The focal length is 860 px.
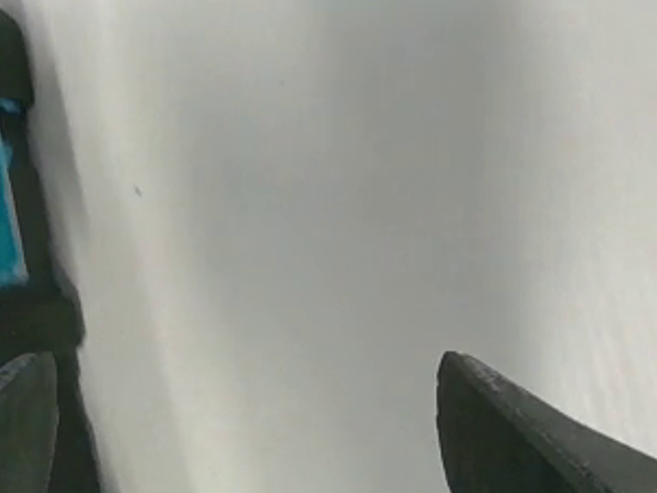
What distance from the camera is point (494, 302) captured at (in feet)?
0.97

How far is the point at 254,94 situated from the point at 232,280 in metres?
0.07

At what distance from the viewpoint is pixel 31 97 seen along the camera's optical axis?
342 millimetres

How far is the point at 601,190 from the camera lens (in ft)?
0.93

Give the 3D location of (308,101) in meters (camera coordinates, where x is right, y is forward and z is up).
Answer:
(-0.007, 0.316, 0.054)

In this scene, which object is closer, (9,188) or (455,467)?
(455,467)

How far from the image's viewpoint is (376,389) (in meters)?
0.31

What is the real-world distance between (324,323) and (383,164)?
6.3 cm

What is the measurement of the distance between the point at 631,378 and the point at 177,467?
17.9cm

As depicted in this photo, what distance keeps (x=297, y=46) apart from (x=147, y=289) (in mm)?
113

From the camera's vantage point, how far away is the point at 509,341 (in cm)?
29.7

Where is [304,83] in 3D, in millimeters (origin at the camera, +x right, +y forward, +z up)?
(-9, 316, 61)

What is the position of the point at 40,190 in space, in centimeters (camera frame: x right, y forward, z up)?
(-12.1, 35.0, 2.4)

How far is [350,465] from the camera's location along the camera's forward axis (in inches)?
12.59

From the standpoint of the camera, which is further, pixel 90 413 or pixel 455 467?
pixel 90 413

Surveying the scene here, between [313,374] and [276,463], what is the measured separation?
41mm

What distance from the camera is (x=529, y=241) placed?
292 mm

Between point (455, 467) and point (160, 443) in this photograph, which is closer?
point (455, 467)

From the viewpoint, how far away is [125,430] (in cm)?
35.4

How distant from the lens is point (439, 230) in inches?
11.87
